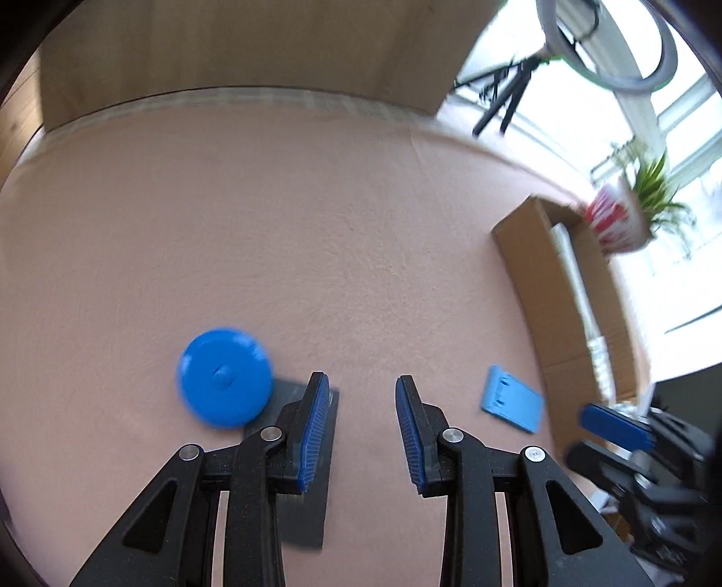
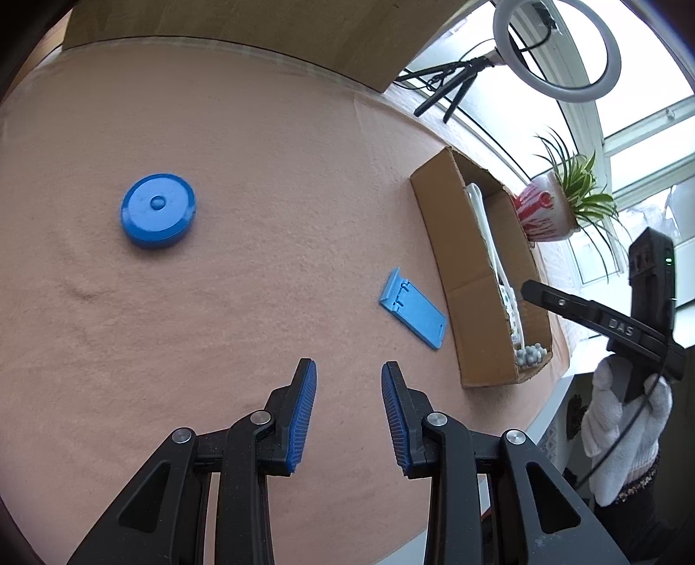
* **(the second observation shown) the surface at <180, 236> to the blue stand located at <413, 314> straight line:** 19.8 centimetres
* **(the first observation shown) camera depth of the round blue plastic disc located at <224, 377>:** 12.8 centimetres
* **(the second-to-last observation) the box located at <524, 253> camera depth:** 22.7 centimetres
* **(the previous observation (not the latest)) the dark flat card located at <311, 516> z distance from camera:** 12.3 centimetres
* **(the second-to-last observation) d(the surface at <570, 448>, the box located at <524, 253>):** 19.7 centimetres
